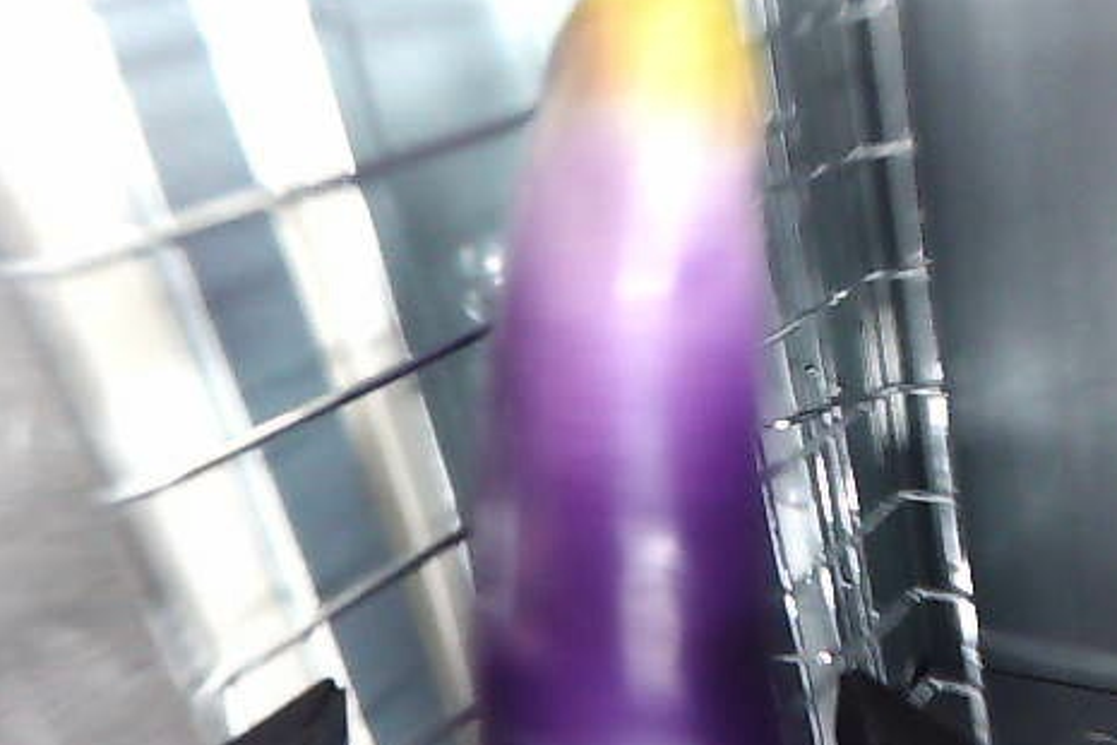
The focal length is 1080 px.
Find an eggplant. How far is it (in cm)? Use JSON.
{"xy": [632, 599], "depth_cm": 10.1}
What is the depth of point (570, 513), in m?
0.102
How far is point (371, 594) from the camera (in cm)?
21.3
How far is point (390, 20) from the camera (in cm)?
20.3
